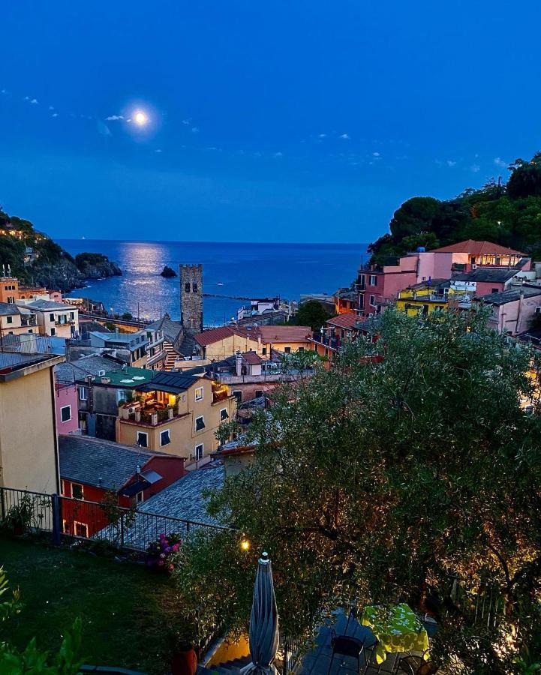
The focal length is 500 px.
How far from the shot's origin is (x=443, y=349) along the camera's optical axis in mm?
6902

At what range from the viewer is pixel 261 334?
160 ft

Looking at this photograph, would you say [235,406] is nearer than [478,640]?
No

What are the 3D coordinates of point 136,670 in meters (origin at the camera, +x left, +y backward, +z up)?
(1.80, -6.75, -4.48)

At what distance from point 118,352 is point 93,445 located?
2122 centimetres

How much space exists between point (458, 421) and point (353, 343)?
290 centimetres

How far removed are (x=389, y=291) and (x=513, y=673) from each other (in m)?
47.9

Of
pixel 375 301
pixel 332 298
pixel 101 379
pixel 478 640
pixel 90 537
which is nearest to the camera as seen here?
pixel 478 640

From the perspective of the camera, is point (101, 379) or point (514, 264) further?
point (514, 264)

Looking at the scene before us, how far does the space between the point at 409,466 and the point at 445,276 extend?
5235 centimetres

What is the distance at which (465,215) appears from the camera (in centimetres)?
7569

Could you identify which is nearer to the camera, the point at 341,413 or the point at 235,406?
the point at 341,413

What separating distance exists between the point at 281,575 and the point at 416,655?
336 cm

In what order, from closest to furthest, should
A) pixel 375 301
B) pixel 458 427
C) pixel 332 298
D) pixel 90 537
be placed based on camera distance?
pixel 458 427
pixel 90 537
pixel 375 301
pixel 332 298

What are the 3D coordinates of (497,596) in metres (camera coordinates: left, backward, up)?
(-2.57, -5.70, -2.94)

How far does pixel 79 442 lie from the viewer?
19.3m

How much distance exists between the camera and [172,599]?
8508 mm

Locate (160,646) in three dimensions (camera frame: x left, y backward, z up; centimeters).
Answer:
(161, -740, -455)

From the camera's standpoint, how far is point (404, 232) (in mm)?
74500

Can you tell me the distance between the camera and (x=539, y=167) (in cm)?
7181

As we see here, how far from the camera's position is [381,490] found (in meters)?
6.37

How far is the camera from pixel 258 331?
4950 cm

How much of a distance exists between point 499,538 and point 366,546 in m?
1.57
